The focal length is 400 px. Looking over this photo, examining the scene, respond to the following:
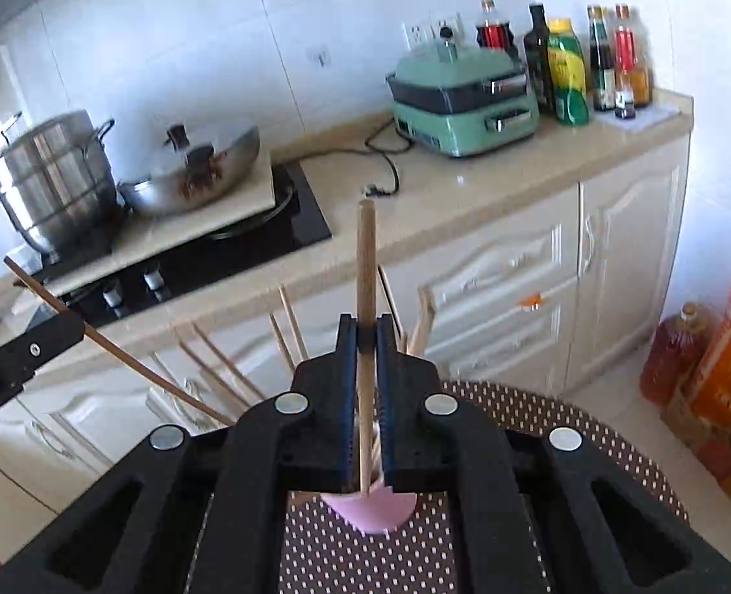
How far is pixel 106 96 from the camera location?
2.602 feet

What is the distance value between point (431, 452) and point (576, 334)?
965 mm

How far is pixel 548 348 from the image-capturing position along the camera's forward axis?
0.886m

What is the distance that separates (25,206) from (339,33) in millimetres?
863

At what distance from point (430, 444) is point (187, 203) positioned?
0.678 meters

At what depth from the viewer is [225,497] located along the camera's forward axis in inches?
2.33

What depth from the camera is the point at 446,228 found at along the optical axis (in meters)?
0.601

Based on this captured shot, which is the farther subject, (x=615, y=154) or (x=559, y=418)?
(x=615, y=154)

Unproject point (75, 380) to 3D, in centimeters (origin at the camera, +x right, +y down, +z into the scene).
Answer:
(-53.3, 18.3, 59.3)

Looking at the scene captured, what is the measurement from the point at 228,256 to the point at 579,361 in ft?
2.999

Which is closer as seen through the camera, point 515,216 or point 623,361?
point 515,216

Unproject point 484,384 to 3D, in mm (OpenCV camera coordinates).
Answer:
(141, 108, 459)

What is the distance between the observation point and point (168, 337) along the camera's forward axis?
578mm

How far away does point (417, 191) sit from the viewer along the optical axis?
2.255 ft

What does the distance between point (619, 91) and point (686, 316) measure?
59.0cm

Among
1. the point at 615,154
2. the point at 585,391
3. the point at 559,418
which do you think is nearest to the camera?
the point at 559,418

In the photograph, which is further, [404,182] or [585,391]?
[585,391]

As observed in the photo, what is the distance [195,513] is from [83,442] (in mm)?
915

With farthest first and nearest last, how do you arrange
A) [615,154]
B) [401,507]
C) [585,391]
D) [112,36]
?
[585,391] > [112,36] > [615,154] > [401,507]

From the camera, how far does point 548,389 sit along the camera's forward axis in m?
1.003

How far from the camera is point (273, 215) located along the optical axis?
2.468 feet

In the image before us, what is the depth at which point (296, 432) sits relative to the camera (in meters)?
0.079

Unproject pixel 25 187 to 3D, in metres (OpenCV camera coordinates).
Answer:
(-0.668, -0.176, 0.551)
